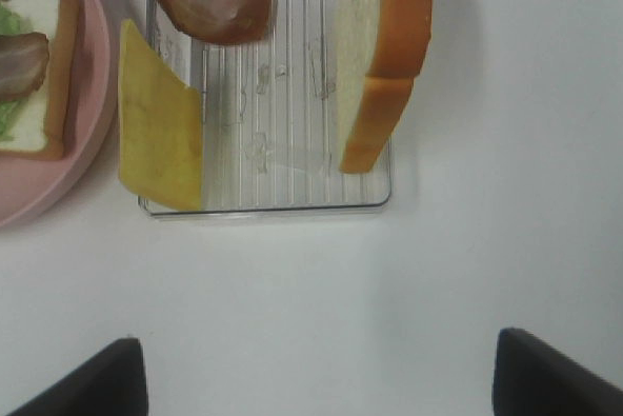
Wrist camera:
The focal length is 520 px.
If the end effector should aim straight at the bread @ (383, 36), what in-plane move is needed (inches)?
Answer:
right by 1.1 in and up by 2.8 in
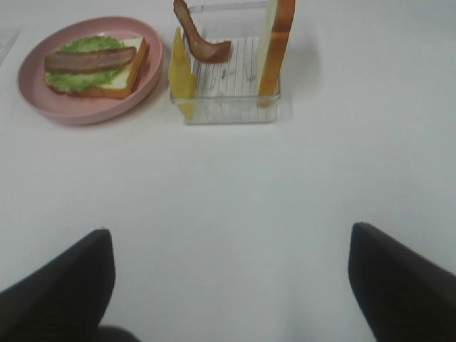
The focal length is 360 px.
If the end effector should aim straight at the bread @ (268, 67), what in-plane move is needed (inches)?
Answer:
right by 2.0 in and up by 0.9 in
